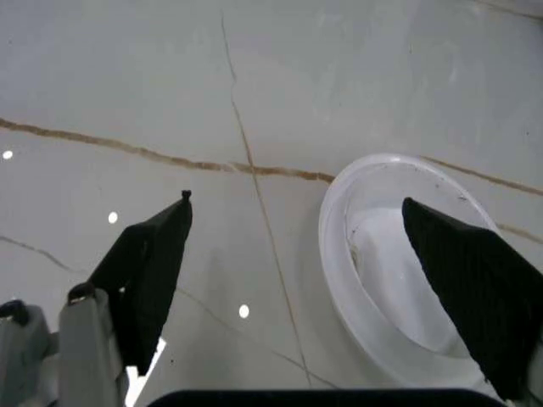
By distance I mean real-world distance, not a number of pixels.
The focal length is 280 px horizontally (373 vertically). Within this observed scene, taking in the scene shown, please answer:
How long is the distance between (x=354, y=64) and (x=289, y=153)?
98 millimetres

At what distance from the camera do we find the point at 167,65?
0.696 feet

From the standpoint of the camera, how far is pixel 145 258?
0.081 metres

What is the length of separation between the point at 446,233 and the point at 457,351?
5.9 cm

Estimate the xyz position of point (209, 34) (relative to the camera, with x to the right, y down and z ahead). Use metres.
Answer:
(-0.050, -0.110, 0.235)

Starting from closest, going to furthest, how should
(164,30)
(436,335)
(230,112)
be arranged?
(436,335), (230,112), (164,30)

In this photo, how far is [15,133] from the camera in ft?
0.569

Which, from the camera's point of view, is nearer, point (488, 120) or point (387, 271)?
point (387, 271)

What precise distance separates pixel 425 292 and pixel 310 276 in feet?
0.195

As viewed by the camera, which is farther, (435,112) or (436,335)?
(435,112)

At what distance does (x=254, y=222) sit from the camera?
0.153m

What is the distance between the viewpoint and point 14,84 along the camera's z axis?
194mm

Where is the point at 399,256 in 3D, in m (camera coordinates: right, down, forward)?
(0.071, 0.021, 0.148)

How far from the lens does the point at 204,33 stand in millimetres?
235

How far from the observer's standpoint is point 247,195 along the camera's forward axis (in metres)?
0.161

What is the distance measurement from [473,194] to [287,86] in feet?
0.449

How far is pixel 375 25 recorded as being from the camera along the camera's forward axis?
25.8cm

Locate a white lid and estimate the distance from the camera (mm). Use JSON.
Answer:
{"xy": [398, 264], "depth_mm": 146}
